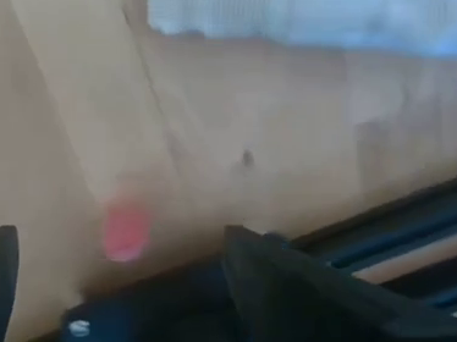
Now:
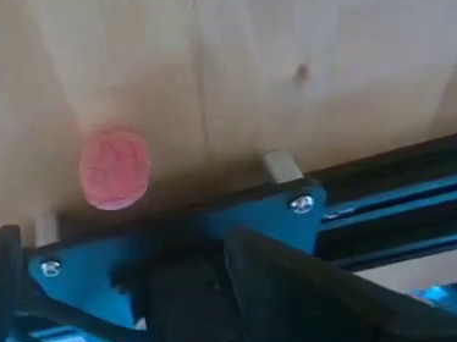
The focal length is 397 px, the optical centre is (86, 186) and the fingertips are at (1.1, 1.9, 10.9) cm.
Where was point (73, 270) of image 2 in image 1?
[101, 328]
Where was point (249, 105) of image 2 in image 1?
[217, 183]
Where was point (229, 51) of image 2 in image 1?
[193, 146]
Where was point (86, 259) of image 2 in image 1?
[110, 316]
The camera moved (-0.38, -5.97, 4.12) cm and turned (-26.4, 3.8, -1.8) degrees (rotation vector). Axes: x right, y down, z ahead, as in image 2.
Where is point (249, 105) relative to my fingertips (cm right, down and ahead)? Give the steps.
In image 1: (217, 183)
Lens distortion: small
With the camera's turn undone = (217, 183) rotated by (26.4, -3.8, 1.8) degrees = (204, -8)
Disparity in y = -8 - 105 = -113 px
Pixels from centre = -8 - 186 = -194 px
Depth = (focal length * move down - pixels from centre * move ahead) / disparity = (397 * (-5.97) - (-194) * 4.12) / (-113) = (-2370.09 - (-799.28)) / (-113) = -1570.81 / (-113) = 13.9 cm
Right of the camera = (x - centre x) * depth / focal length = (249 - 86) * 13.9 / 397 = 5.7 cm
Down from the camera = (y - centre y) * depth / focal length = (105 - 186) * 13.9 / 397 = -2.8 cm
Offset = (right, down, depth) - fingertips = (5.7, -2.8, 13.9) - (1.1, 1.9, 10.9) = (4.6, -4.7, 3.0) cm
Between the fingers? no
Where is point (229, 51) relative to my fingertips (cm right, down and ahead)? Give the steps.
In image 1: (193, 146)
Lens distortion: small
With the camera's turn undone = (193, 146) rotated by (26.4, -3.8, 1.8) degrees = (185, -57)
Disparity in y = -57 - 51 = -108 px
Pixels from centre = -57 - 186 = -243 px
Depth = (focal length * move down - pixels from centre * move ahead) / disparity = (397 * (-5.97) - (-243) * 4.12) / (-108) = (-2370.09 - (-1001.16)) / (-108) = -1368.93 / (-108) = 12.7 cm
Right of the camera = (x - centre x) * depth / focal length = (229 - 86) * 12.7 / 397 = 4.6 cm
Down from the camera = (y - centre y) * depth / focal length = (51 - 186) * 12.7 / 397 = -4.3 cm
Offset = (right, down, depth) - fingertips = (4.6, -4.3, 12.7) - (1.1, 1.9, 10.9) = (3.5, -6.2, 1.8) cm
Between the fingers? no
